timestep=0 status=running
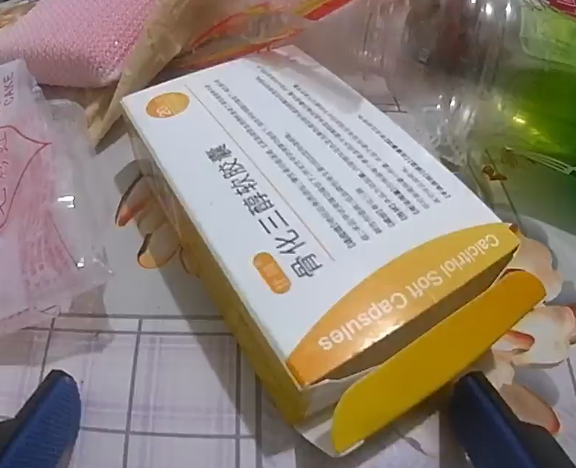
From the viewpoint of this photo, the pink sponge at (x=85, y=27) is 196 millimeters away.
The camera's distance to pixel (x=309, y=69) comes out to 175 millimeters.
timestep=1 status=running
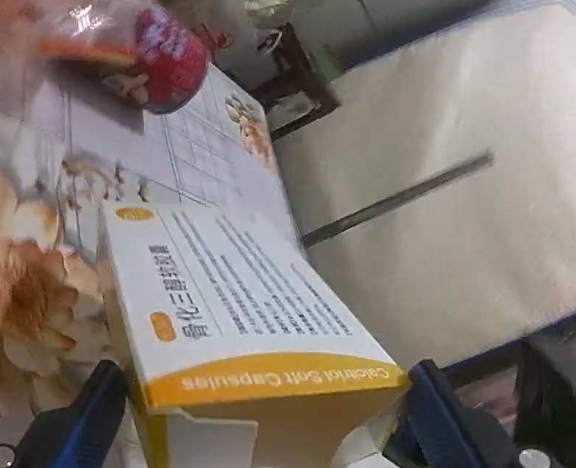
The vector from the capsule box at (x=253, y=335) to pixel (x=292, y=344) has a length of 10 millimeters.
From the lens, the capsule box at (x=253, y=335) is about 114 millimeters away.
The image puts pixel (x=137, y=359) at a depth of 96 millimeters.
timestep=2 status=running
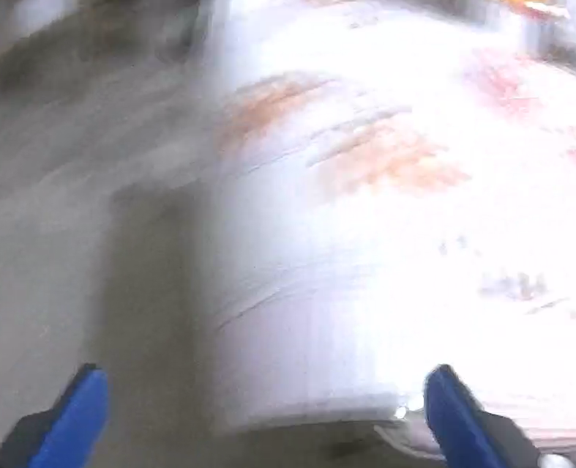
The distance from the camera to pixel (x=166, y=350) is 640 millimeters.
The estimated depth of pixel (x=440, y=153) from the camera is 293 millimeters.
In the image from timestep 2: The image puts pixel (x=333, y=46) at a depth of 393 millimeters.
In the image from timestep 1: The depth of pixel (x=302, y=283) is 148 millimeters.
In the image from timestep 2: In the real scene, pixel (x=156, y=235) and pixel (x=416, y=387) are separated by 692 millimeters, point to point.
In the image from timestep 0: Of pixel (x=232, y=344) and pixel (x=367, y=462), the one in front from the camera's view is pixel (x=367, y=462).
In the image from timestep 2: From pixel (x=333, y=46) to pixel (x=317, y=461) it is 517 millimeters.
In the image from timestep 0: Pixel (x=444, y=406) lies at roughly 139 millimeters from the camera.
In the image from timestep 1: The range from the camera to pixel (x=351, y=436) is 115 millimeters.
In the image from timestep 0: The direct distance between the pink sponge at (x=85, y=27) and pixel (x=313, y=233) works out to 170 millimeters.
